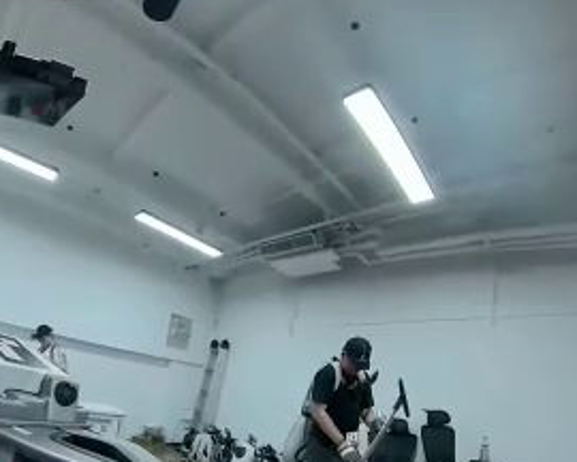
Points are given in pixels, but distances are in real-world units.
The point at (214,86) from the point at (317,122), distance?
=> 3.3 ft
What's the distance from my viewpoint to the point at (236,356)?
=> 16.3 ft
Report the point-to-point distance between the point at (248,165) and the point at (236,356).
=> 10.0 ft
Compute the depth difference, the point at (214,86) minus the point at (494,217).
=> -2.0 ft
